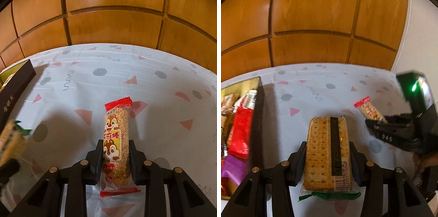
Measure the cartoon chipmunk at 114,147 to the surface at 165,76, straight line.
Options: 44.9 cm | 20.8 cm
Answer: 20.8 cm
Is it the surface at 158,48 or the cartoon chipmunk at 114,147 that's closer to the camera?
Options: the surface at 158,48 | the cartoon chipmunk at 114,147
Answer: the cartoon chipmunk at 114,147
Is it the case that the surface at 165,76 lies farther from the camera than the surface at 51,165?
Options: No | Yes
Answer: Yes
How much distance separates the camera from the surface at 85,147?
Options: 12.2 cm | 6.3 cm
Answer: 12.2 cm
Which has the larger distance to the camera, the surface at 75,141 or the surface at 116,36?
Options: the surface at 116,36 | the surface at 75,141
Answer: the surface at 116,36
What's the as-the-crow-flies distance from the surface at 165,111 to the surface at 75,141?
Options: 14.5 cm | 4.8 cm | 8.4 cm
Answer: 14.5 cm
